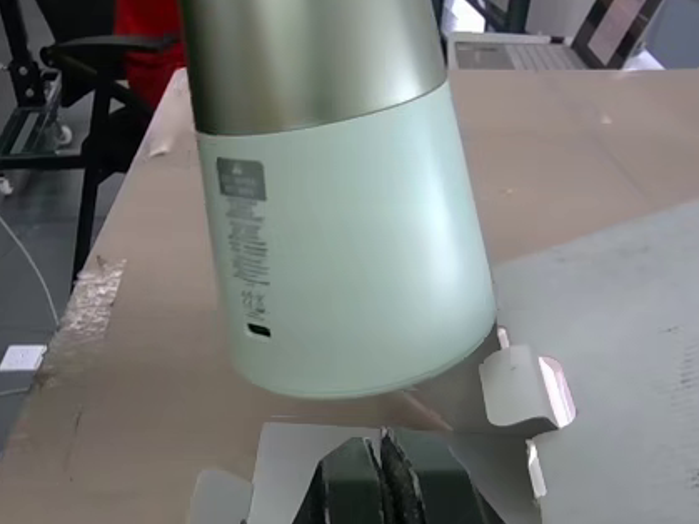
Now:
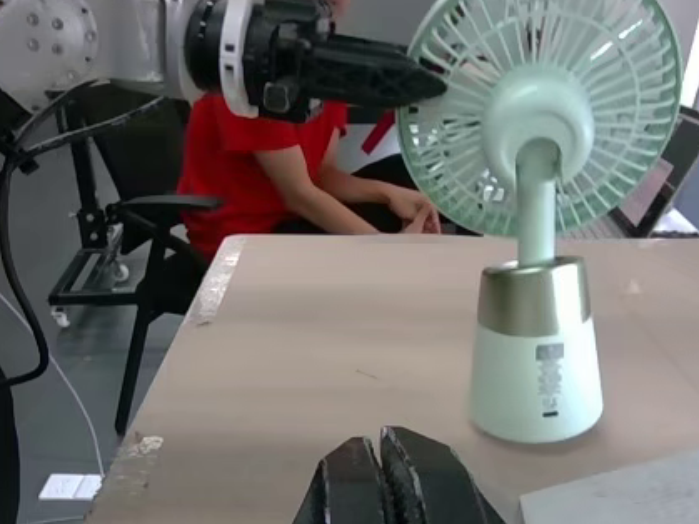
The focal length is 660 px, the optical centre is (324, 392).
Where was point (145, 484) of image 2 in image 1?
[110, 301]
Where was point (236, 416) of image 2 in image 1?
[197, 238]
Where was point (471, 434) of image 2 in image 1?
hidden
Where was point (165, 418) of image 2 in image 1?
[125, 241]
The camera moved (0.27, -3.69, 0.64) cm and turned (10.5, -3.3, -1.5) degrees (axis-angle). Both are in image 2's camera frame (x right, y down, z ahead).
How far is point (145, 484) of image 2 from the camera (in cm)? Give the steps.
In image 1: (110, 301)
Lens distortion: small
With the camera's turn undone = (110, 301) rotated by (-10.5, 3.3, 1.5) degrees = (154, 418)
Shift in y = 418 - 484 = -66 px
Pixels from centre = 418 - 392 = 26 px
Depth = (focal length * move down - pixels from centre * move ahead) / shift = (660 * (-3.69) - 26 * 0.64) / (-66) = (-2435.4 - 16.64) / (-66) = -2452.04 / (-66) = 37.2 cm
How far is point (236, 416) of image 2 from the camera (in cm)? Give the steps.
In image 1: (197, 238)
Lens distortion: small
With the camera's turn undone = (197, 238) rotated by (-10.5, 3.3, 1.5) degrees = (241, 360)
Shift in y = 360 - 416 = -56 px
Pixels from centre = 360 - 392 = -32 px
Depth = (focal length * move down - pixels from centre * move ahead) / shift = (660 * (-3.69) - (-32) * 0.64) / (-56) = (-2435.4 - (-20.48)) / (-56) = -2414.92 / (-56) = 43.1 cm
